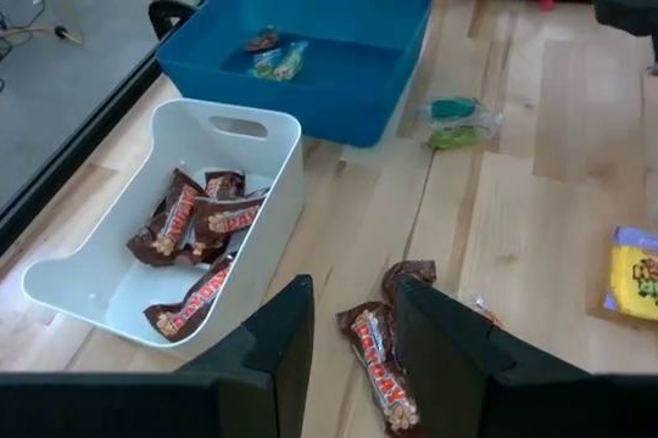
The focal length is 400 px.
If the dark brown candy bar at (x=224, y=181) drifted to the left in the image and the yellow packet at (x=641, y=293) didn't move, would the two get closer horizontally?
no
Reading this image like a line of English text, which would you reach first, the yellow packet at (x=641, y=293) or the dark brown candy bar at (x=224, y=181)?
the dark brown candy bar
Tapping the dark brown-red candy bar at (x=176, y=318) on its right edge sends it which way, toward the centre or away from the centre of the image?
away from the centre
If the hand sits mid-frame, which side of it, left or right, has less room to spare because of the dark brown-red candy bar at (x=176, y=318)?
left
Treated as a south-up map, would the dark brown candy bar at (x=224, y=181) lie to the north of the dark brown-red candy bar at (x=176, y=318)?
no
Which of the white bin at (x=94, y=285) or the yellow packet at (x=641, y=293) would throw a shadow covering more area if both stood equally far from a single light?
the white bin
